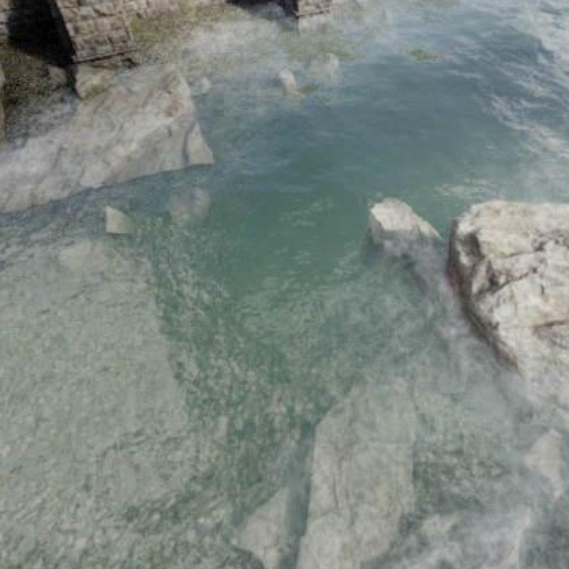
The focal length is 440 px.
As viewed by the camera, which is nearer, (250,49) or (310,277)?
(310,277)

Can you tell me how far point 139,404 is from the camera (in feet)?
36.9

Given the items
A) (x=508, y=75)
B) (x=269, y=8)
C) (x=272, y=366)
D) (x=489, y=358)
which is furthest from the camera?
(x=269, y=8)

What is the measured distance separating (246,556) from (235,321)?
206 inches

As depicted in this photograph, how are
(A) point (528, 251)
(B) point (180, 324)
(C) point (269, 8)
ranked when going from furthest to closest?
(C) point (269, 8), (B) point (180, 324), (A) point (528, 251)

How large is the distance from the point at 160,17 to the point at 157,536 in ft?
66.2

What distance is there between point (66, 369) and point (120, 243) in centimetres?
387

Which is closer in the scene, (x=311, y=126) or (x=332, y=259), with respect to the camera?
(x=332, y=259)

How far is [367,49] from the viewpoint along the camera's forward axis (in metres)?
19.6

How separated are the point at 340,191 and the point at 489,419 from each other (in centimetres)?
846

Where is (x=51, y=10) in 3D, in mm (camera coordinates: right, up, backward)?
(-8372, 10014, -15941)

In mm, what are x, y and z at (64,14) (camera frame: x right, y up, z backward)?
(-7745, 9692, -15618)

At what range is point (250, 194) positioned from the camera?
1490cm

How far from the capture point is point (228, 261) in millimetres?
13471

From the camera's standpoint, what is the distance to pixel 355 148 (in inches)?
630

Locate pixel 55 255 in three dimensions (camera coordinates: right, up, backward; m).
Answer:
(-6.38, 0.94, -13.39)

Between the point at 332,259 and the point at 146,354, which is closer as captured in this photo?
the point at 146,354

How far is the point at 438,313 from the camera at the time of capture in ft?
35.5

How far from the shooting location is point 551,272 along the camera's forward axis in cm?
863

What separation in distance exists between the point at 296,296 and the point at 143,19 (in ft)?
51.2

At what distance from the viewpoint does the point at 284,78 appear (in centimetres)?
1718

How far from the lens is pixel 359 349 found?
11.4m

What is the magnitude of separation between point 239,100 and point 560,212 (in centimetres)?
1300
